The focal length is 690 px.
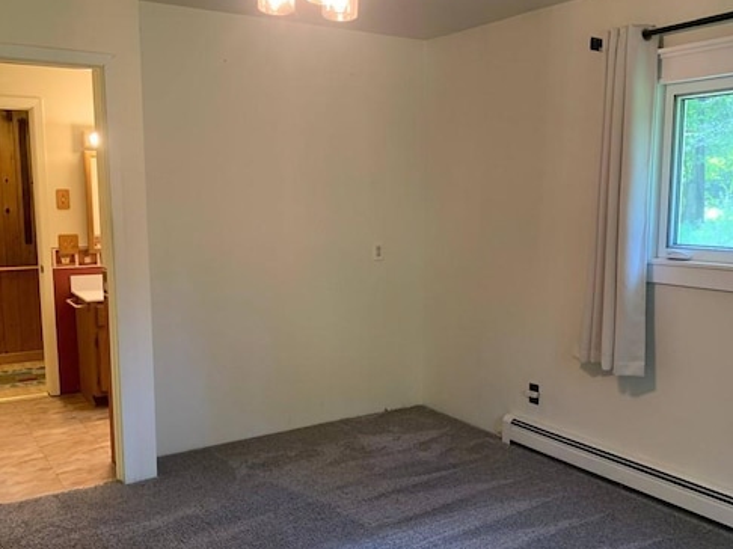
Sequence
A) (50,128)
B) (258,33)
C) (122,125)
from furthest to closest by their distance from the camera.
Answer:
(50,128) → (258,33) → (122,125)

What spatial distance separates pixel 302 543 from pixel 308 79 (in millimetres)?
2653

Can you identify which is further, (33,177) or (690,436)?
(33,177)

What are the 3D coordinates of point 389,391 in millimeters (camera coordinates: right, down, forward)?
(161, 803, 4716)

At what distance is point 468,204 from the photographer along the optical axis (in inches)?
170

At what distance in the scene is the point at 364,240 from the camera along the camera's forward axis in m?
4.52

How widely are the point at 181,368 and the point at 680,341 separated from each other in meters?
2.63

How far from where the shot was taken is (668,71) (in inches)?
123

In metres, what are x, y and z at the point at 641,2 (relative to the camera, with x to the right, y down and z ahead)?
(1.29, -1.27, 3.22)

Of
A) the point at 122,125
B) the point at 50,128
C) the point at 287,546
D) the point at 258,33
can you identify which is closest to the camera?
the point at 287,546

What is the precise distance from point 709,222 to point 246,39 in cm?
264

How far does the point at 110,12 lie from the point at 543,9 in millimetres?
2199

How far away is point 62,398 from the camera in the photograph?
17.2ft

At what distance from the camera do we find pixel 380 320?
15.2 ft

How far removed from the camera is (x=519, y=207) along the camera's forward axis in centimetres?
394

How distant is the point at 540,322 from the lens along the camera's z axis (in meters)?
3.86

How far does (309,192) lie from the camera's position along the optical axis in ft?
14.0

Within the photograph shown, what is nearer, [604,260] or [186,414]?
[604,260]

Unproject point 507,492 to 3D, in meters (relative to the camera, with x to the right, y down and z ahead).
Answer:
(0.70, 1.07, 3.35)

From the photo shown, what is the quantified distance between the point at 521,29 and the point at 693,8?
1041mm

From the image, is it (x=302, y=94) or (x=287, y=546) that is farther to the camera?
(x=302, y=94)

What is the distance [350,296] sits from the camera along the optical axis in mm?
4499

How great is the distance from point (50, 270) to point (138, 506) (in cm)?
256
